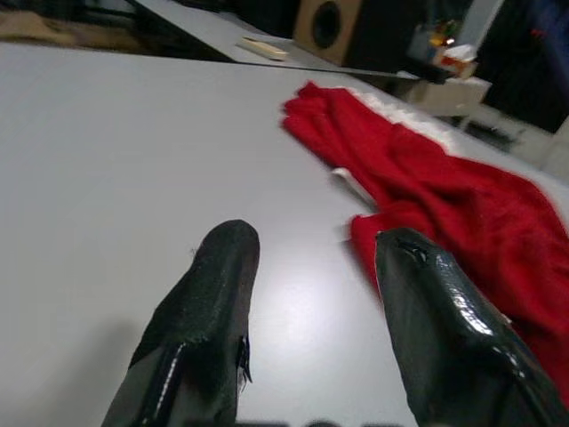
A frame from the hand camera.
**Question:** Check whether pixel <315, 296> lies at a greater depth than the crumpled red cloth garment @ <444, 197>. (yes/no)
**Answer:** no

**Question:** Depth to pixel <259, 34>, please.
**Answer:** 93.4 cm

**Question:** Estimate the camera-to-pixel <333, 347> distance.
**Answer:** 20.0 cm

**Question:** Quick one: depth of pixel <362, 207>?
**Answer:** 33.8 cm

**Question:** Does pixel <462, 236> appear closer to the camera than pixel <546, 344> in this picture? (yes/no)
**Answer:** no

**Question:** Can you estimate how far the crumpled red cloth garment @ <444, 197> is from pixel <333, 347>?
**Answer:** 19.2 cm

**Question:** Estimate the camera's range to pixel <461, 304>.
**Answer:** 6.3 cm

